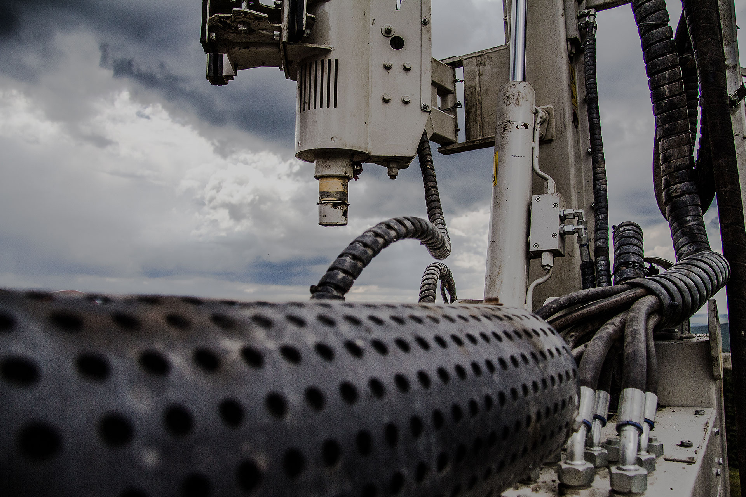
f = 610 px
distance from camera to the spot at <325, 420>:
0.59 m
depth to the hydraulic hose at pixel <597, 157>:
2.09 m
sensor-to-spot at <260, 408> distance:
0.57 m
